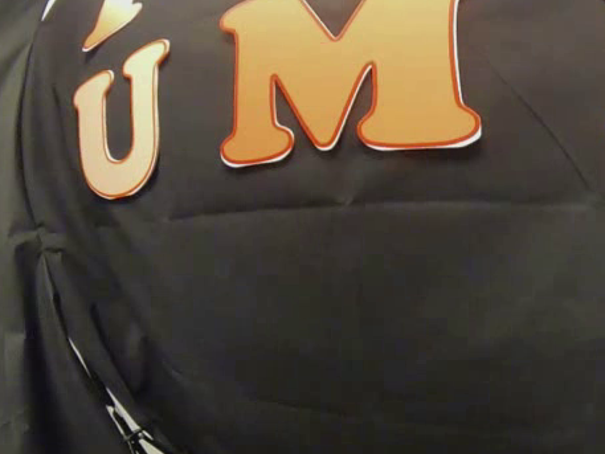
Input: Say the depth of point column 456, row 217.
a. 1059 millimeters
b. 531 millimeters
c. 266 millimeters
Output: b. 531 millimeters
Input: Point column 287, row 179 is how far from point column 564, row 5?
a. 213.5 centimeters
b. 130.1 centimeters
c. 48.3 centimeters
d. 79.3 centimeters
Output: c. 48.3 centimeters
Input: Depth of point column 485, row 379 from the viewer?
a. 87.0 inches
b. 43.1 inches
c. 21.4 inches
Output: c. 21.4 inches
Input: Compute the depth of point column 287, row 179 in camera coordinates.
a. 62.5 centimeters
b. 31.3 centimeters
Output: a. 62.5 centimeters
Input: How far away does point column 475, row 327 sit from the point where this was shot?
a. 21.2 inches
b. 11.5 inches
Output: a. 21.2 inches
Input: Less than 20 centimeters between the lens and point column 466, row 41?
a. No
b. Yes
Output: a. No
